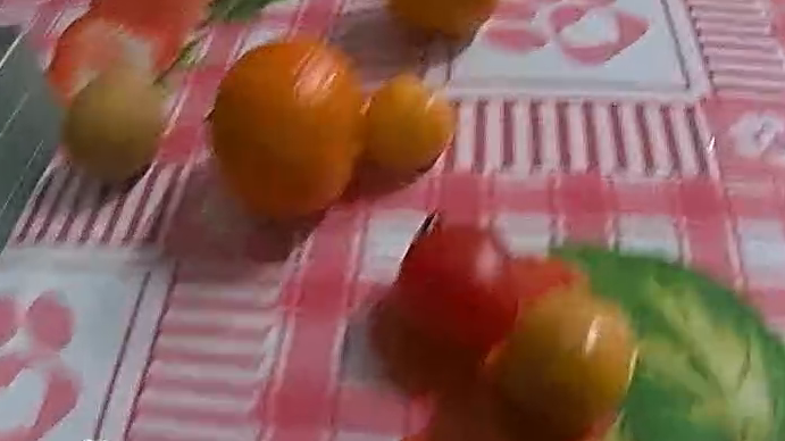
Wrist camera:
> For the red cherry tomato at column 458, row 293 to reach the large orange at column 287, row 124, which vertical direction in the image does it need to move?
Up
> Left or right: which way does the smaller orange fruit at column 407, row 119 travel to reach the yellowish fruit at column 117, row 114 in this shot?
Left
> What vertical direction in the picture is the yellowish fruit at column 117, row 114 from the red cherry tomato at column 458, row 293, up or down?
Up
